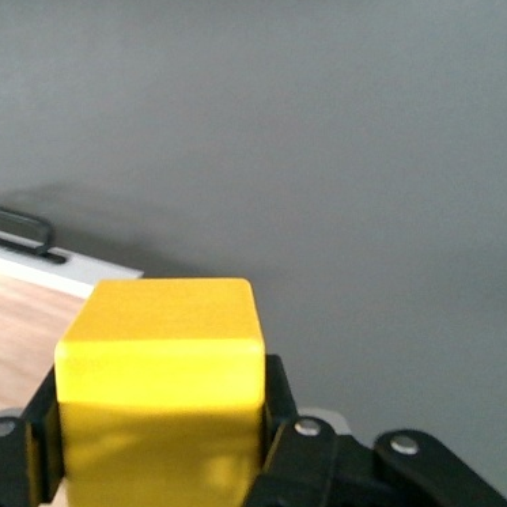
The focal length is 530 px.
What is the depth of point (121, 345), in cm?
12.1
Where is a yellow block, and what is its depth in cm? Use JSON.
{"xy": [159, 358], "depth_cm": 12.0}
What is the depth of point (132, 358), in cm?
12.0
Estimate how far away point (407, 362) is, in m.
0.59
